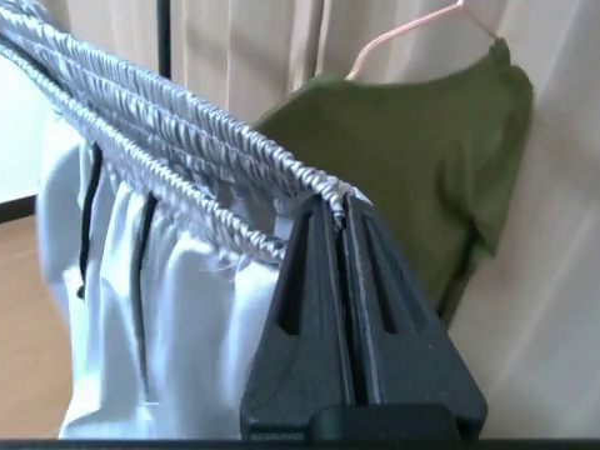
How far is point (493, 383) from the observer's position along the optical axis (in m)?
0.68

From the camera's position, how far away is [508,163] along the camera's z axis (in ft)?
1.64

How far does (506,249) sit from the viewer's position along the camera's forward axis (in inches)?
22.33

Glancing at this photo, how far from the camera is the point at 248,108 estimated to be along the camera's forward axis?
712mm

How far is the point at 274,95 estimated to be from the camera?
67.3 centimetres

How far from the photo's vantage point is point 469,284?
0.63 meters

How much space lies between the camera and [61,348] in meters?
1.19

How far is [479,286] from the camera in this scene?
2.023ft

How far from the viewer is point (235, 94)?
0.72m
